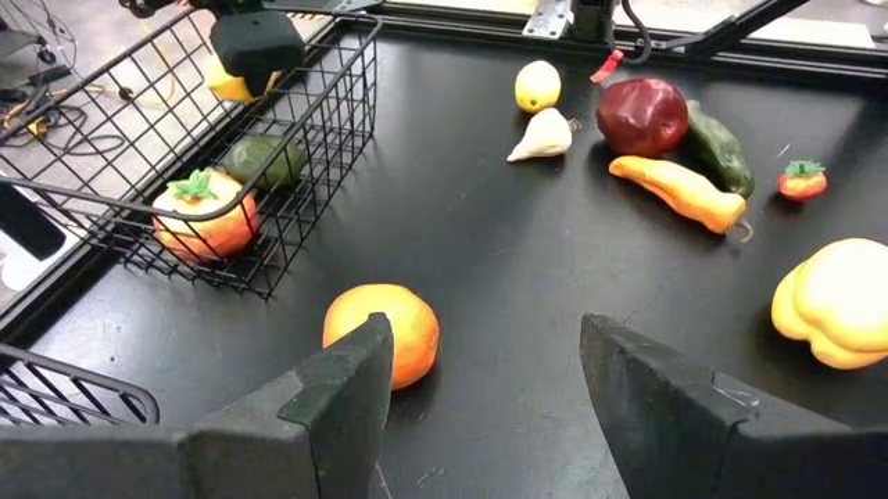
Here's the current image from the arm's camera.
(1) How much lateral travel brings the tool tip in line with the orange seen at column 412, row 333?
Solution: 3.3 centimetres to the left
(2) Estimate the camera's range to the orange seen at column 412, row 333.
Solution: 28.4 centimetres
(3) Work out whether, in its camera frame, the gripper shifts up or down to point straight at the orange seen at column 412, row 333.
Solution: down
